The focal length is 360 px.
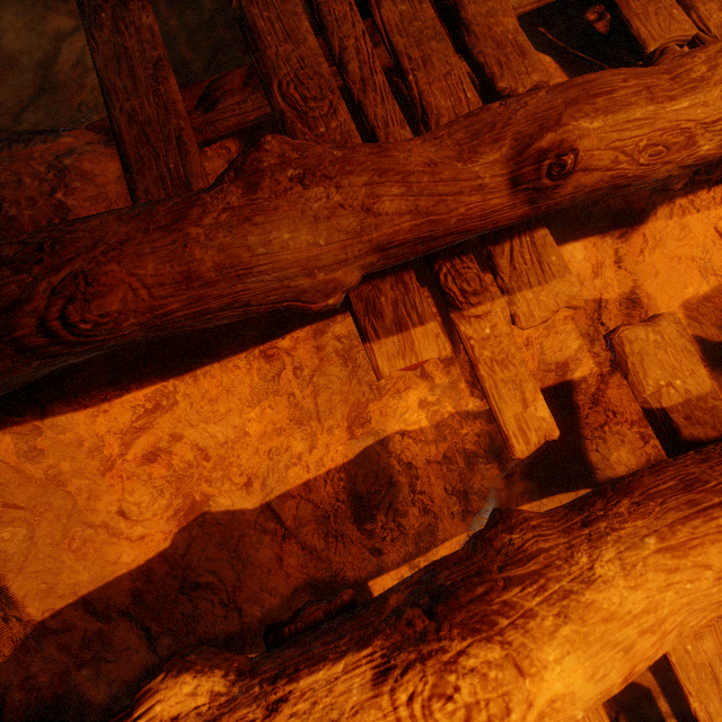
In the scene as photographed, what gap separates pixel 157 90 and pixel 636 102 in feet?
4.88

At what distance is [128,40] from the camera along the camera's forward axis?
1.26m

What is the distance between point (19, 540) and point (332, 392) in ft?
3.67

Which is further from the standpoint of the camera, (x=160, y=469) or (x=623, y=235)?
(x=623, y=235)

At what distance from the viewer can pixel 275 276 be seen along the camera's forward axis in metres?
0.88

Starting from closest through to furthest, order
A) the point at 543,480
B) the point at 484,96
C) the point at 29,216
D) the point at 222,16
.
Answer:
the point at 29,216 → the point at 484,96 → the point at 543,480 → the point at 222,16

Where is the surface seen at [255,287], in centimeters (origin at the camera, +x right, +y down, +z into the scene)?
(-26, -18, 88)

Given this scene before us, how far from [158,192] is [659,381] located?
172cm

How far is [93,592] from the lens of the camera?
4.11 ft

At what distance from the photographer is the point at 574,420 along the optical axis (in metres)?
1.57

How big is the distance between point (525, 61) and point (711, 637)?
78.5 inches

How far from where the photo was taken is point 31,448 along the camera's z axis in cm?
112

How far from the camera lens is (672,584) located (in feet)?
2.39

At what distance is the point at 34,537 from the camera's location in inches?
46.2

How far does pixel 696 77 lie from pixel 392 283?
1.07 meters

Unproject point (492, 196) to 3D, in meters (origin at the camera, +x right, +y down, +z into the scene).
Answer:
(0.36, -0.45, 0.99)

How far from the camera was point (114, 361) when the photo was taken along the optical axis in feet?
3.83

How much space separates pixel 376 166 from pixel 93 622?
1735 mm

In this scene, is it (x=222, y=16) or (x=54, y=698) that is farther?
(x=222, y=16)

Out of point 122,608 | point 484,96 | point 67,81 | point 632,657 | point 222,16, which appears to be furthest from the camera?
point 222,16

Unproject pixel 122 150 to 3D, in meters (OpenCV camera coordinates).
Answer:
(-0.78, -0.69, 1.18)

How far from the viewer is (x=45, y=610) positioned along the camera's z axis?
1188 mm
